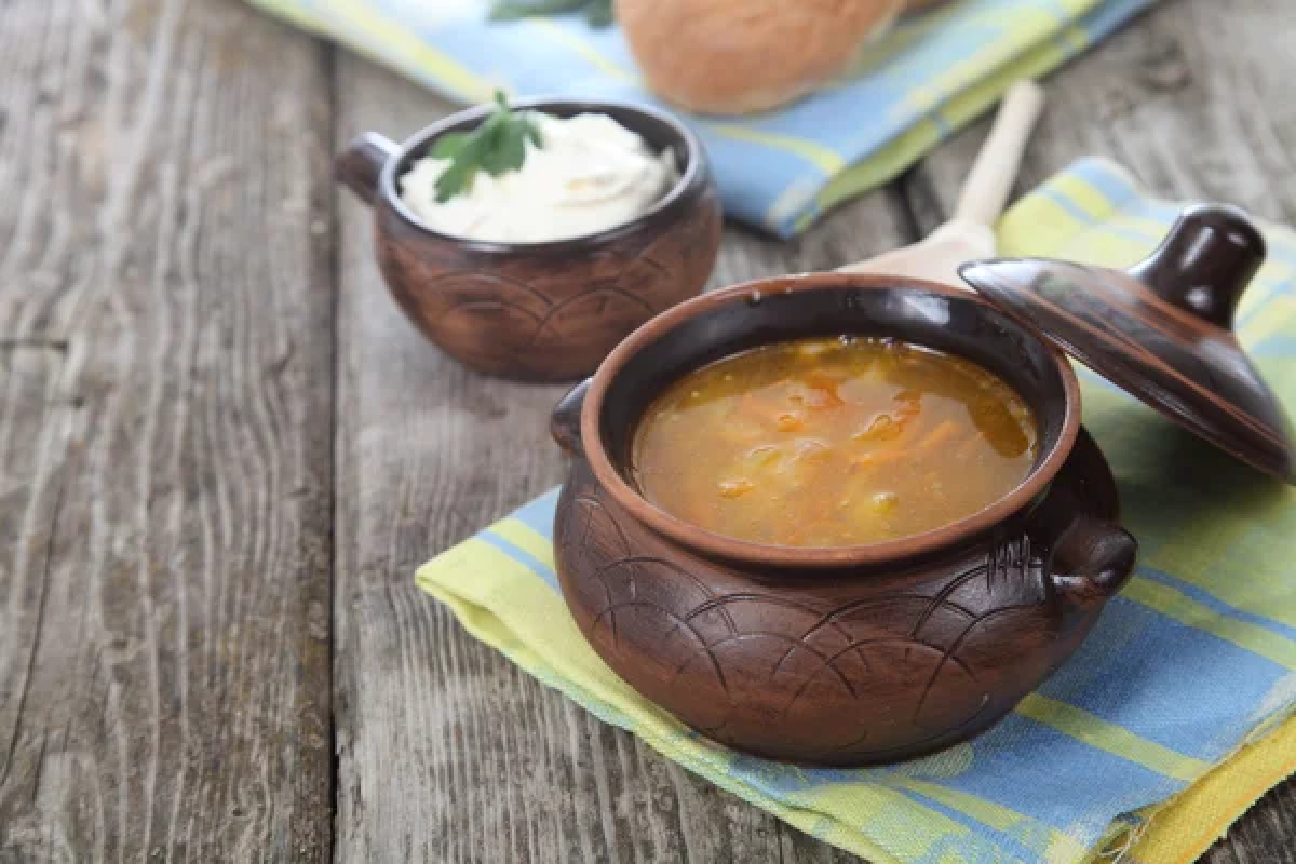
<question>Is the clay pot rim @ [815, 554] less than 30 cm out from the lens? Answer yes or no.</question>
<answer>No</answer>
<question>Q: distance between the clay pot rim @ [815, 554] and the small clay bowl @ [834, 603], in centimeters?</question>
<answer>2.0</answer>
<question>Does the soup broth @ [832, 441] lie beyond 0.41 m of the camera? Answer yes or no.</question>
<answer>Yes</answer>
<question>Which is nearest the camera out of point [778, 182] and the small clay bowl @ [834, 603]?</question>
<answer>small clay bowl @ [834, 603]</answer>
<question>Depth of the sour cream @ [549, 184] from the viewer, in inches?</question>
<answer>32.6</answer>
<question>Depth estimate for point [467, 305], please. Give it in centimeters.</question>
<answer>82.0</answer>
